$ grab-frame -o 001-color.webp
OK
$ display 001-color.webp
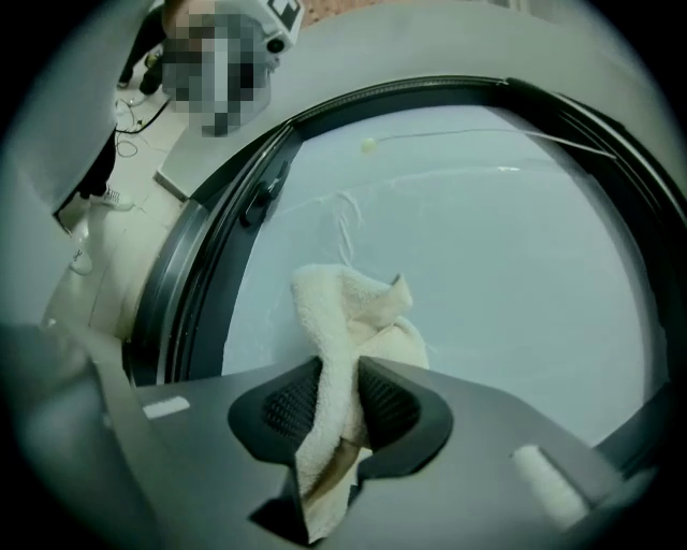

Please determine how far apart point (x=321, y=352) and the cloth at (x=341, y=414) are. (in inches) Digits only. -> 1.7
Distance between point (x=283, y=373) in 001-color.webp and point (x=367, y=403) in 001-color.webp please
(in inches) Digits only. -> 2.4
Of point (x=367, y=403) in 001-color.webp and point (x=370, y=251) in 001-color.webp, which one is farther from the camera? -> point (x=370, y=251) in 001-color.webp
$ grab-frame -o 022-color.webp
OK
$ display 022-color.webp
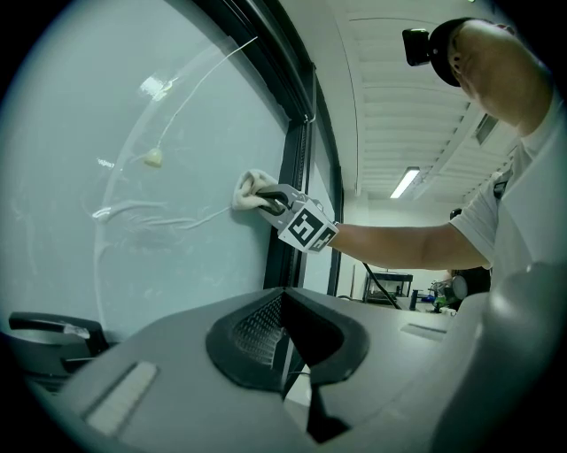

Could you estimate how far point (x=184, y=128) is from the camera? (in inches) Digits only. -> 6.9
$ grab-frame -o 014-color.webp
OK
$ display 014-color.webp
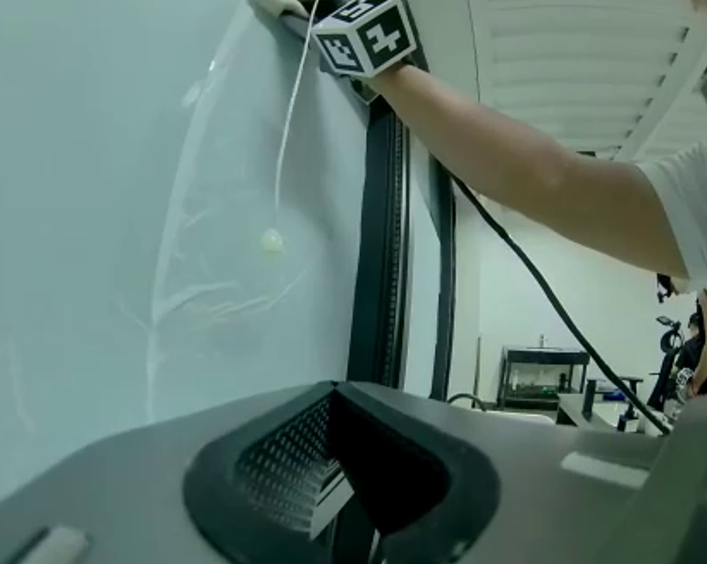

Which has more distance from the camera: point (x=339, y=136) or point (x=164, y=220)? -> point (x=339, y=136)
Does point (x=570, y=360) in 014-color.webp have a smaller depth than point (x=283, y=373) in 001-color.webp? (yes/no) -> no
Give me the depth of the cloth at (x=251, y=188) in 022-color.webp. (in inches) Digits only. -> 11.9
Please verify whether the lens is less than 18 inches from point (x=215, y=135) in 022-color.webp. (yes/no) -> yes
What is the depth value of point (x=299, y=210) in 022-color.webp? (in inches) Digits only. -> 9.6
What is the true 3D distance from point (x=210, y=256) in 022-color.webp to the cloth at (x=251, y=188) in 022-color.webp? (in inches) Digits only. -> 6.9
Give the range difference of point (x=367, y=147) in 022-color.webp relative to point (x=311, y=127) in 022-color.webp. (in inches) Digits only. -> 46.0
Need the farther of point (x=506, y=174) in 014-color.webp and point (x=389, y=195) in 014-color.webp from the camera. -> point (x=389, y=195) in 014-color.webp
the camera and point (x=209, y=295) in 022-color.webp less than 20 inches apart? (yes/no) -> yes
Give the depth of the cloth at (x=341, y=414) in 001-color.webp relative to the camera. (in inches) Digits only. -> 3.4
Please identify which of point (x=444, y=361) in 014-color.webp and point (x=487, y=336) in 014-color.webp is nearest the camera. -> point (x=444, y=361) in 014-color.webp
